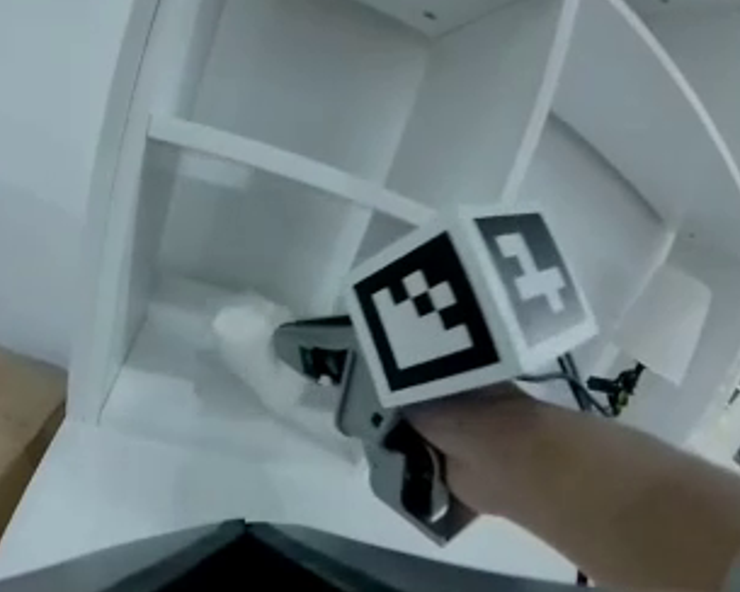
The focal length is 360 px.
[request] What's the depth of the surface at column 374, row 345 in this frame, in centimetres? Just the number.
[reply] 15.3
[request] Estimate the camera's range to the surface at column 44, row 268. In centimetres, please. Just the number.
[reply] 39.4
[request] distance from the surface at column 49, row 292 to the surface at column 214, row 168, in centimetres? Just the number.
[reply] 31.5
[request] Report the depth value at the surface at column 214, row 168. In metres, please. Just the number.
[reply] 0.440
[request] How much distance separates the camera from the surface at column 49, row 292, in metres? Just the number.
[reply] 0.405
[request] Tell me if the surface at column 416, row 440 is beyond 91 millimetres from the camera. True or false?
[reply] True.
